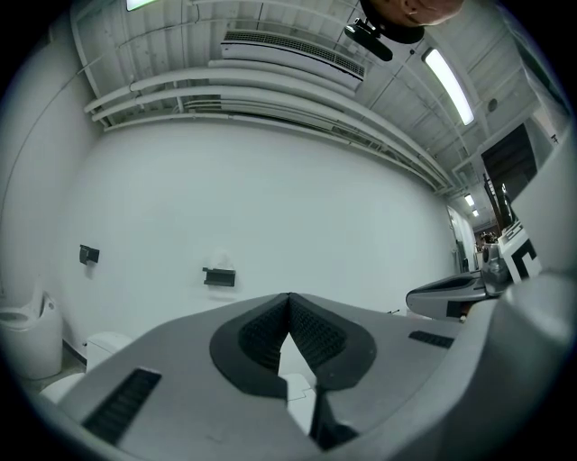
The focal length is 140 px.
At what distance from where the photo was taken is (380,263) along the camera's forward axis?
106.3 centimetres

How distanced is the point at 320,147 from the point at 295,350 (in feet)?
6.098

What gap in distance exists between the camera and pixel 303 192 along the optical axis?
1.087 metres

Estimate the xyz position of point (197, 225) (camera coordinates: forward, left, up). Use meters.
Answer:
(0.796, 0.584, 0.020)

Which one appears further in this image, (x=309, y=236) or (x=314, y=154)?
(x=314, y=154)

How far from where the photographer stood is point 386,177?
156.9 cm

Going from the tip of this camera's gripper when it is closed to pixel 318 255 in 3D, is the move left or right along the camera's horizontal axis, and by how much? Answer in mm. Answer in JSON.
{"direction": "right", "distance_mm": 214}

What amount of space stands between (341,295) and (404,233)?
1141mm

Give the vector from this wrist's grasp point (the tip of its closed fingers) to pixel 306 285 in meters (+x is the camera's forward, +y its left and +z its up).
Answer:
(0.737, -0.115, -0.324)

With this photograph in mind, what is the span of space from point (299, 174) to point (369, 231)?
82.2 cm

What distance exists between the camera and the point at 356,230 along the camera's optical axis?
1105 millimetres

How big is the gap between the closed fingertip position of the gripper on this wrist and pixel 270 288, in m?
0.758

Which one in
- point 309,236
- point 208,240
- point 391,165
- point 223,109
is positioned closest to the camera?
point 208,240

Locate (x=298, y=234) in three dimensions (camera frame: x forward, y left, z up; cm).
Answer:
(95.3, -8.2, -4.2)

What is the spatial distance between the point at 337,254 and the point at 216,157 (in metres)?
1.263

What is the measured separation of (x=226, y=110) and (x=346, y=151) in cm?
149.2

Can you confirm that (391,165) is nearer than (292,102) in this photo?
No

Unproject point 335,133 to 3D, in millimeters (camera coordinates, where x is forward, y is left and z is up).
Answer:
(1430, -600, 1179)

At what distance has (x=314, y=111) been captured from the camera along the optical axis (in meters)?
1.141

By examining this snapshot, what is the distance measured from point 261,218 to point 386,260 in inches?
46.48

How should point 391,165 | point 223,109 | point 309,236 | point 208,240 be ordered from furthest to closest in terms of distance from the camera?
point 391,165, point 223,109, point 309,236, point 208,240

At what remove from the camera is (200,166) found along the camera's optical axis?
0.935 meters

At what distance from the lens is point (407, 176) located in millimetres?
1848

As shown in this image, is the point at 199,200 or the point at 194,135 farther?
the point at 194,135

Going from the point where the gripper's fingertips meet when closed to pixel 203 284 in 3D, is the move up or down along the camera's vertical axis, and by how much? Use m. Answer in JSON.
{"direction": "down", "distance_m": 0.277}

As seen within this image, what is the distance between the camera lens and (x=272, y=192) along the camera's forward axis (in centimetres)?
101.4

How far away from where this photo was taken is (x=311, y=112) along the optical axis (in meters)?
1.203
